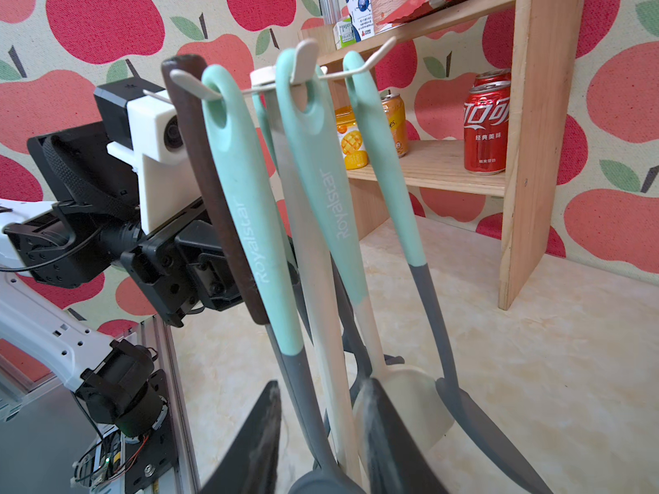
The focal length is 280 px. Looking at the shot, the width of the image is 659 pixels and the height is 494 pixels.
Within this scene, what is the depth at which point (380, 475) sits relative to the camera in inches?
2.92

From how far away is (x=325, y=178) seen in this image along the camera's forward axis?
0.338 feet

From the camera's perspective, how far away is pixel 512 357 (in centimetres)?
42.4

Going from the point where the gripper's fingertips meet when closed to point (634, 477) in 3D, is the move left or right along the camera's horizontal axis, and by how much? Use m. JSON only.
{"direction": "right", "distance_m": 0.310}

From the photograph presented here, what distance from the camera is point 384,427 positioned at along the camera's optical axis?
0.08 metres

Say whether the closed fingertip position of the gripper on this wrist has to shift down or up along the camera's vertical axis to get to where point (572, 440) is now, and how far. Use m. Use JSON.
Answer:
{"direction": "down", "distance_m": 0.158}

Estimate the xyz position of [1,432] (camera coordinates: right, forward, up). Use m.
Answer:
(-0.654, 0.537, -0.343)

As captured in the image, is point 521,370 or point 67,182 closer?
point 67,182

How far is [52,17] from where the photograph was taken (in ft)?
1.50

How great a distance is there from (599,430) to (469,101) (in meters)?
0.41

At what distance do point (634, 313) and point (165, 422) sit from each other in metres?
0.76

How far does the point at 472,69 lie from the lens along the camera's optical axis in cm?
57.6

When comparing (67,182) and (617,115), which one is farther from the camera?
(617,115)

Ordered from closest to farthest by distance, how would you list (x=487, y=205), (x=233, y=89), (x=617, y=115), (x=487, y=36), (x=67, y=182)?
(x=233, y=89)
(x=67, y=182)
(x=617, y=115)
(x=487, y=36)
(x=487, y=205)

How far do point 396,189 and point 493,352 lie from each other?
408mm

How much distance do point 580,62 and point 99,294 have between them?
1045 millimetres

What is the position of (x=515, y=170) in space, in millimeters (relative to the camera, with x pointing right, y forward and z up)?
(245, 373, 95)

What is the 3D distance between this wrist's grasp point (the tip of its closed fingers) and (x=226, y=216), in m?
0.07

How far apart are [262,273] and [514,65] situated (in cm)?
38.1

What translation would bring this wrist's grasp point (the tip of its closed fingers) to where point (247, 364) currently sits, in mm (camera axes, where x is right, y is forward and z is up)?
(-155, 435, -161)

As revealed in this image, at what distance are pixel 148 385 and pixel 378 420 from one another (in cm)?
51.4

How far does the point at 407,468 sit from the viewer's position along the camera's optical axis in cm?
6.4

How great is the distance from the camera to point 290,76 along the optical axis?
3.27 inches

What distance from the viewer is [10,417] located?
1.848 feet

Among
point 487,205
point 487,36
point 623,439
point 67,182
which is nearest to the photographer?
point 67,182

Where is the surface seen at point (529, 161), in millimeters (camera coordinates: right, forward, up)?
(278, 393, 111)

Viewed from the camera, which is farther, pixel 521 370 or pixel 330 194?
pixel 521 370
